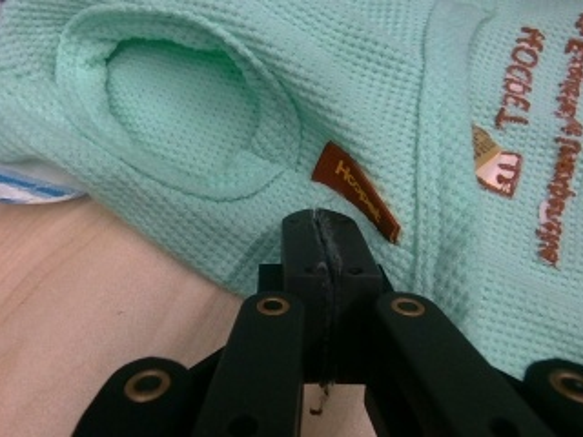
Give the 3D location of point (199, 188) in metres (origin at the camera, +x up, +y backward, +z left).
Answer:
(0.009, -0.117, 0.027)

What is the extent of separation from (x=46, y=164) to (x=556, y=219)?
15.6cm

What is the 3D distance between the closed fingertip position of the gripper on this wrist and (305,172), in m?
0.023

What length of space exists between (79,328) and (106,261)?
2.0 centimetres

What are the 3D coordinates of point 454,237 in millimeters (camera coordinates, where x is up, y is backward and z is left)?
(-5, -113, -46)

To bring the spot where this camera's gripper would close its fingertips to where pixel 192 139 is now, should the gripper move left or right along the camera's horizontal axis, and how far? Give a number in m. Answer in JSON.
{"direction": "left", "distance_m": 0.038}

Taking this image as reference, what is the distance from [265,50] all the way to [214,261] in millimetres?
62

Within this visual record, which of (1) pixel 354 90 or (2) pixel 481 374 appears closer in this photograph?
(2) pixel 481 374

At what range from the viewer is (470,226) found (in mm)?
113

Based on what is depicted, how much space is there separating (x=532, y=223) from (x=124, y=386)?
0.120 m

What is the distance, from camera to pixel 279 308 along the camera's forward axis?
2.83 inches

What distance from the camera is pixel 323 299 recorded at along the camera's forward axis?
0.076 metres

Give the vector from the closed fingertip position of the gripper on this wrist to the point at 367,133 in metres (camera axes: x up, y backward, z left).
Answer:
(0.032, 0.000, -0.015)

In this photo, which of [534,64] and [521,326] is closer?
[521,326]

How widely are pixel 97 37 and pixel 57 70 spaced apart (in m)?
0.016

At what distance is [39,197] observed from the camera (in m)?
0.113

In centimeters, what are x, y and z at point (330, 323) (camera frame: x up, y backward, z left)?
(-2.0, -7.7, -0.8)

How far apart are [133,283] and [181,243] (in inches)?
0.68

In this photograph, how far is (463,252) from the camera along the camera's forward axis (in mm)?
112

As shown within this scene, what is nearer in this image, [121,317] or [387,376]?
[387,376]

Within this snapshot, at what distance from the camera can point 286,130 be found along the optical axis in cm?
12.1

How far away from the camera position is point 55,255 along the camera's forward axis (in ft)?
0.371

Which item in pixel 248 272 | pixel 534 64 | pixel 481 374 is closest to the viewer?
pixel 481 374

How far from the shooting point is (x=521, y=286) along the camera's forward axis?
0.376ft

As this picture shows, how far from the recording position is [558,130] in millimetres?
133

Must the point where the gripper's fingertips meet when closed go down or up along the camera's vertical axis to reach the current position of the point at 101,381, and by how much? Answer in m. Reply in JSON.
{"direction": "down", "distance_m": 0.035}

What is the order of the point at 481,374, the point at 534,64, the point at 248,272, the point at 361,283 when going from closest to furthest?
the point at 481,374
the point at 361,283
the point at 248,272
the point at 534,64
